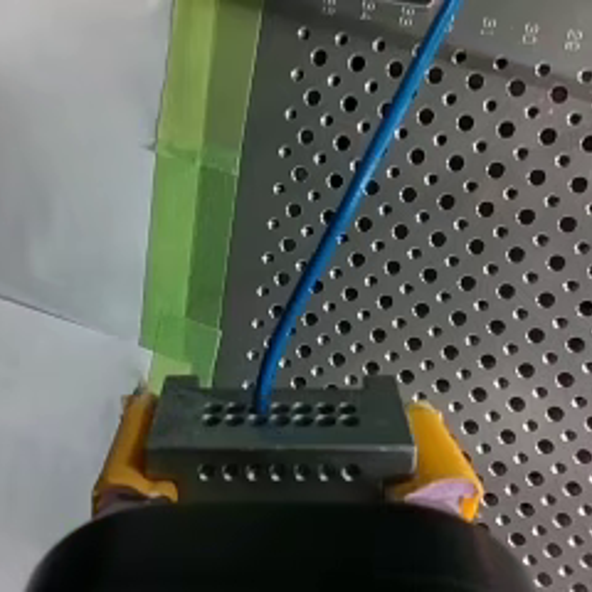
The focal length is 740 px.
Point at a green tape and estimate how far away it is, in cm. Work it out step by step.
Position in the image: (196, 99)
Endpoints: (153, 187), (234, 198)
Apparent size = sqrt((234 - 153)^2 + (198 - 187)^2) = 82 px
True size ≈ 4.9 cm
Depth = focal length * true size / apparent size = 740 * 4.9 / 82 = 44.2 cm
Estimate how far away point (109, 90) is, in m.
0.42
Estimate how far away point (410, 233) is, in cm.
39.8
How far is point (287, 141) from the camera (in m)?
0.40
